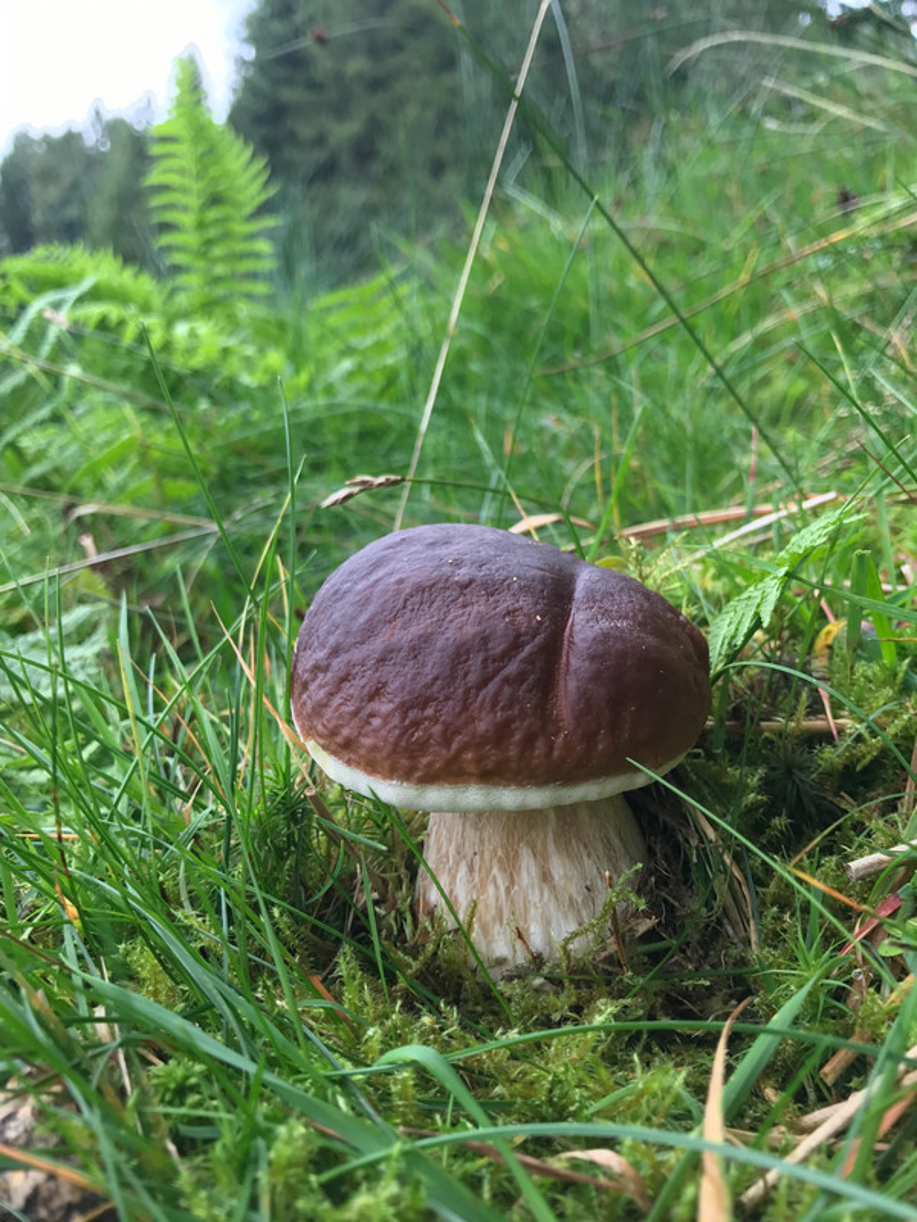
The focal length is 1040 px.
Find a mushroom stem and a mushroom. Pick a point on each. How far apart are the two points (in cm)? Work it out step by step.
Mushroom stem: pixel (528, 872), depth ≈ 29.1 cm
Mushroom: pixel (502, 717), depth ≈ 24.6 cm
Offset in the image plane ≈ 4.9 cm
Depth offset = 29.1 - 24.6 = 4.5 cm
Straight-line distance = √(offset in the image plane² + depth offset²) = √(4.9² + 4.5²) = 6.7 cm
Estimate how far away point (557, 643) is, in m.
0.26
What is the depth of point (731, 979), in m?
0.28
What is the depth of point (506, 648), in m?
0.25
